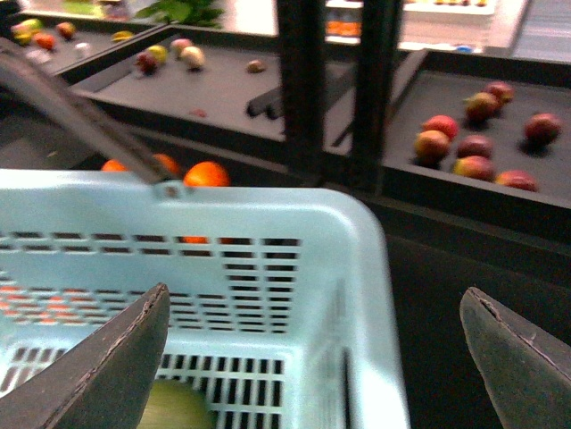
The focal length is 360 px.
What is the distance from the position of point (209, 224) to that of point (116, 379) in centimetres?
15.9

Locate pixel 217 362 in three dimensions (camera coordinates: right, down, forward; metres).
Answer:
(-0.066, 0.139, 0.342)

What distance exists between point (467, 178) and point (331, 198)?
1.924 feet

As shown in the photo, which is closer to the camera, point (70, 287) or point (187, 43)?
point (70, 287)

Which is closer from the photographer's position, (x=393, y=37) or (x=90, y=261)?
(x=90, y=261)

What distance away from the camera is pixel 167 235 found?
0.784 ft

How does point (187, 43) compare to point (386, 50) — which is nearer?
point (386, 50)

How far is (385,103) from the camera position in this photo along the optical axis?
60.8 cm

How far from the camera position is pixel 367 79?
0.575m

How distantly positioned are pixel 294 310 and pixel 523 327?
228 mm

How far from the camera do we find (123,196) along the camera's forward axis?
0.221 metres

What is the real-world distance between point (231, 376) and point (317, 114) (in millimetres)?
527

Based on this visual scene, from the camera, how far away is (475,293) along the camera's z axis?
9.5 centimetres

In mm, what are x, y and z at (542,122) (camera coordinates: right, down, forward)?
(615, -228, 839)

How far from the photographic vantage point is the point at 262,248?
0.780ft

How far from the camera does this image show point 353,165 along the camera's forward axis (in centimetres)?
68.9

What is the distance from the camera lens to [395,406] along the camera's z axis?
0.143 meters
